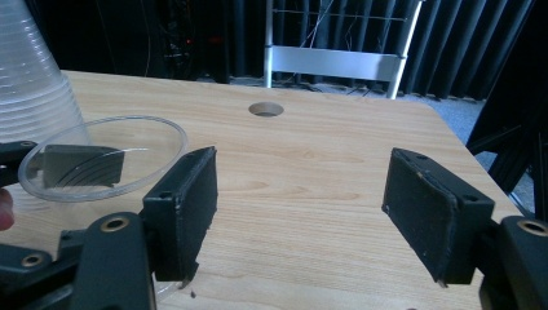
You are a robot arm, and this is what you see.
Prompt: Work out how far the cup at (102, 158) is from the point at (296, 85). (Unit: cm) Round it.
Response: about 204 centimeters

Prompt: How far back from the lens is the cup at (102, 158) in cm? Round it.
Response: about 17 centimeters

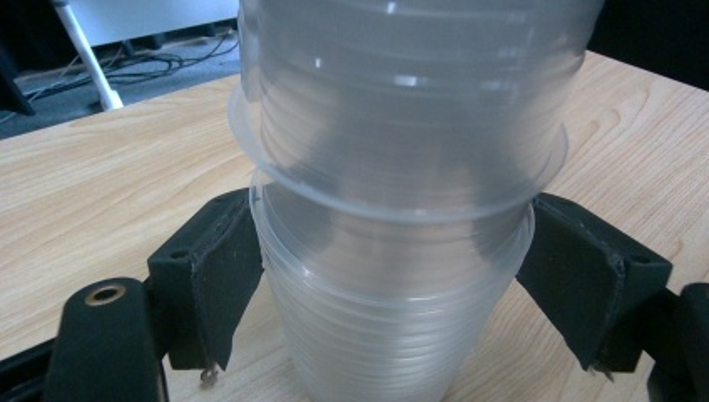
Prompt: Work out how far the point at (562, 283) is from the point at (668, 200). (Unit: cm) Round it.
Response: about 22 centimeters

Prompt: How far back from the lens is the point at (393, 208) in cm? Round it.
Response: about 8 centimeters

